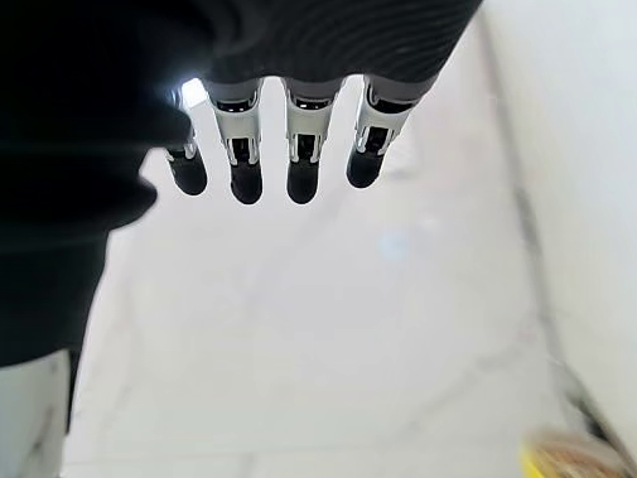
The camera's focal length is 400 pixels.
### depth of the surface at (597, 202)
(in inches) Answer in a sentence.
The range from the camera to the surface at (597, 202) is 16.3 inches.

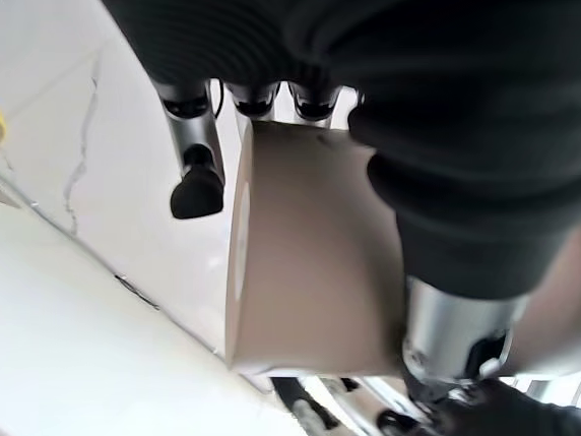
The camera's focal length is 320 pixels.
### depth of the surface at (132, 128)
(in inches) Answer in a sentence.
The range from the camera to the surface at (132, 128) is 27.3 inches.

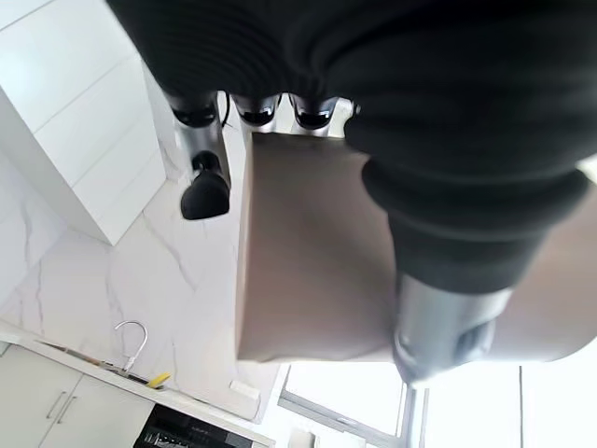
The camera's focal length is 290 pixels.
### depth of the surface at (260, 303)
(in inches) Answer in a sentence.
The range from the camera to the surface at (260, 303) is 3.7 inches.

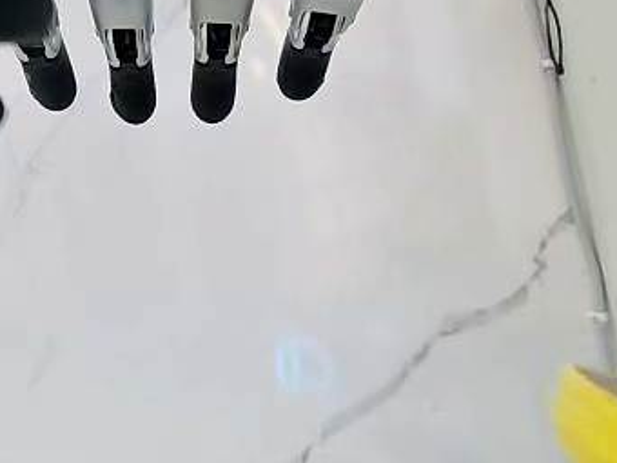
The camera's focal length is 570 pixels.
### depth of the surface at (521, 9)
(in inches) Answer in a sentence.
The range from the camera to the surface at (521, 9) is 22.8 inches.

